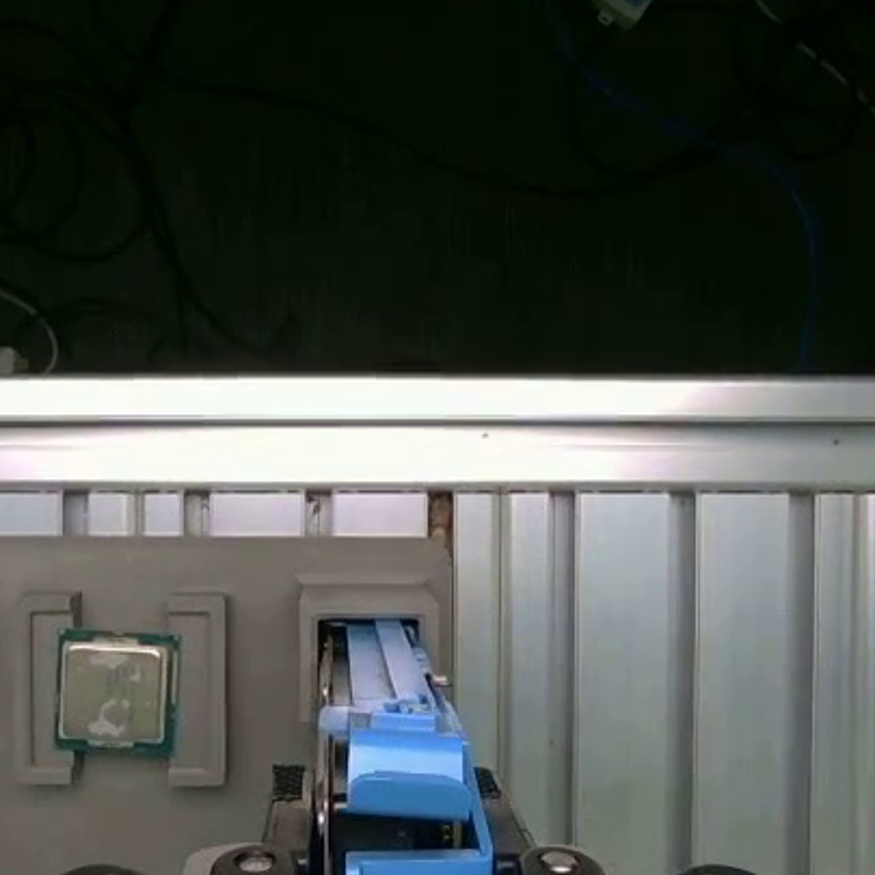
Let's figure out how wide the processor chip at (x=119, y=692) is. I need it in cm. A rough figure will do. 4 cm
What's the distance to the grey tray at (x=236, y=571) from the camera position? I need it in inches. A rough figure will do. 11 in
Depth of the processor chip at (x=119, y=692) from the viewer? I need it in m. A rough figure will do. 0.26 m
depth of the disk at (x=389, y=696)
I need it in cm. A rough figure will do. 17 cm
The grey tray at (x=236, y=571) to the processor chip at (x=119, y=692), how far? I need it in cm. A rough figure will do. 5 cm
